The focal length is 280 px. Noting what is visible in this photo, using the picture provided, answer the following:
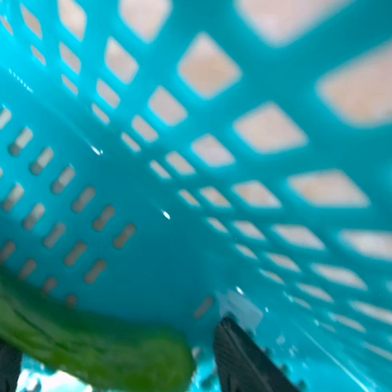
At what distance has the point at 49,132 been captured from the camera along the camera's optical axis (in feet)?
0.274

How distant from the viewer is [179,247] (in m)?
0.102

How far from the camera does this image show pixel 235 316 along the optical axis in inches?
4.42

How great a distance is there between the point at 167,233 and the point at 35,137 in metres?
0.054

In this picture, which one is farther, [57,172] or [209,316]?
[209,316]

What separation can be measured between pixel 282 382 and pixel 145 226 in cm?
5.1

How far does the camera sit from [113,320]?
3.86 inches

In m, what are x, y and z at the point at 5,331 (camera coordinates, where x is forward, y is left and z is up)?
(0.077, 0.057, -0.039)

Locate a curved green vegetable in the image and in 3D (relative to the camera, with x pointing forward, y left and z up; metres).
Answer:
[39,305], at (0.085, 0.050, -0.034)

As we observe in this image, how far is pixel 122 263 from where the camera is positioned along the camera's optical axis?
9.7cm

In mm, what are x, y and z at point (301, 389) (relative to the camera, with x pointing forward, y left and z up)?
(122, -35, -64)

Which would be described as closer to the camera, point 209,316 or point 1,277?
point 1,277

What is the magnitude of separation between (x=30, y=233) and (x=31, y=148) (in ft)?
0.088

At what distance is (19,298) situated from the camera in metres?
0.082

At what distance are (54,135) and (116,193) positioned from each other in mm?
27

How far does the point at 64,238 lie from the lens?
0.090 meters

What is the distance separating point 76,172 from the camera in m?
0.088
